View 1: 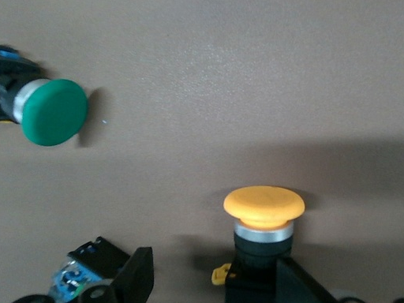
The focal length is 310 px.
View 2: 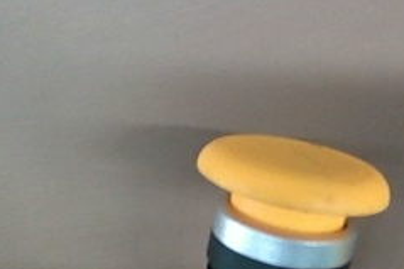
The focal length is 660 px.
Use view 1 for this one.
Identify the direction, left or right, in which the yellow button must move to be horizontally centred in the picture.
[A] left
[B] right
A

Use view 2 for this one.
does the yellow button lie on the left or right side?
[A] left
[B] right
B

